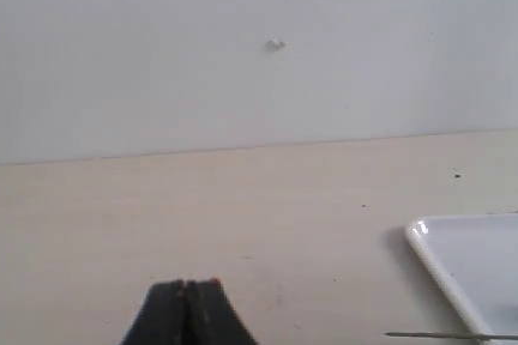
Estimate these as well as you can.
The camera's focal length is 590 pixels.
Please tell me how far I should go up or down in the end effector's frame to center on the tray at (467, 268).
17.0 cm down.
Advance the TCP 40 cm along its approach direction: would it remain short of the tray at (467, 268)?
No.
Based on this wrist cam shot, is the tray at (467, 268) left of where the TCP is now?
No.
